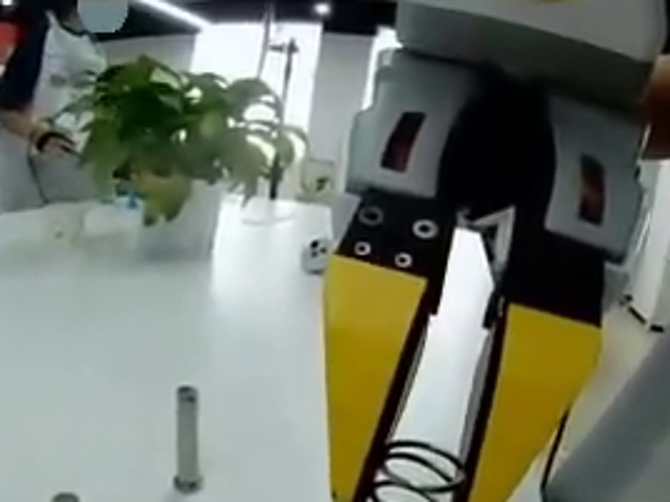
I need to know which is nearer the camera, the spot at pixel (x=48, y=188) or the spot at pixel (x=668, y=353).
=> The spot at pixel (x=668, y=353)
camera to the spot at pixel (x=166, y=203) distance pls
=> Roughly 77.8 centimeters
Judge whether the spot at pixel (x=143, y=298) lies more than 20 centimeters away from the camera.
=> Yes
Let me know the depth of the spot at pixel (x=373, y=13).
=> Roughly 517.1 centimeters
